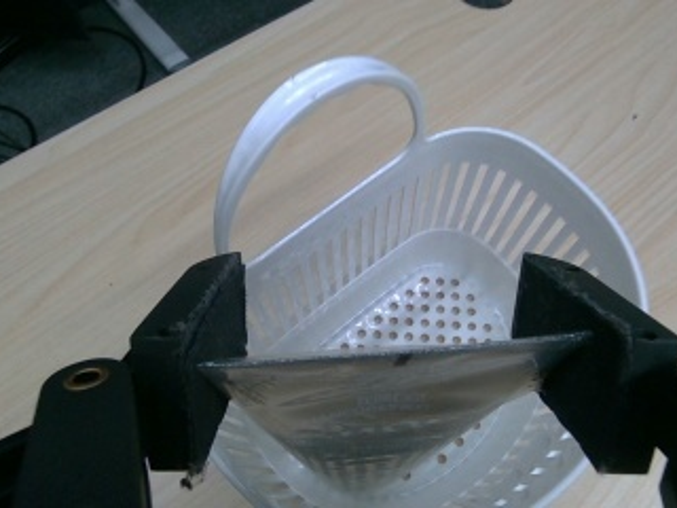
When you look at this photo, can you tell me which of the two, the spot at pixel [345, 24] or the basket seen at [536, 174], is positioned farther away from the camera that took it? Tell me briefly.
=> I'd go with the spot at pixel [345, 24].
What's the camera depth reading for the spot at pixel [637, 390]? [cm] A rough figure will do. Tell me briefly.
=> 7 cm from the camera.
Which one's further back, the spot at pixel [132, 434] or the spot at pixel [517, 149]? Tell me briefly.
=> the spot at pixel [517, 149]
